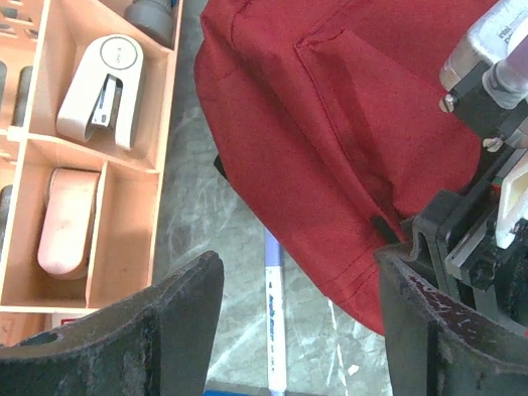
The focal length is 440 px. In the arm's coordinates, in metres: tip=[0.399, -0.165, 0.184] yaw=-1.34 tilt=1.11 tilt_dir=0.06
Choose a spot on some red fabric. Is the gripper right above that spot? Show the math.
Red fabric: at (332, 39)
Going straight down, the gripper lands at: (228, 279)
Offset right in the image ≈ 0.041 m
Offset up in the image ≈ 0.140 m
Image right, in the arm's axes = (cos(yaw), sin(yaw)) = (cos(-1.34), sin(-1.34)) = (0.229, -0.973)
Image up, in the arm's axes = (-sin(yaw), cos(yaw)) = (0.973, 0.229)
Move = offset right · image right + offset up · image up = 0.041 · (0.229, -0.973) + 0.140 · (0.973, 0.229) = (0.146, -0.008) m
Goal = tip + move = (0.399, -0.165) + (0.146, -0.008) = (0.545, -0.173) m
Distance to move = √(0.146² + (-0.008)²) = 0.146 m
Lined up (within 0.02 m)? 0.146 ≥ 0.02, so no
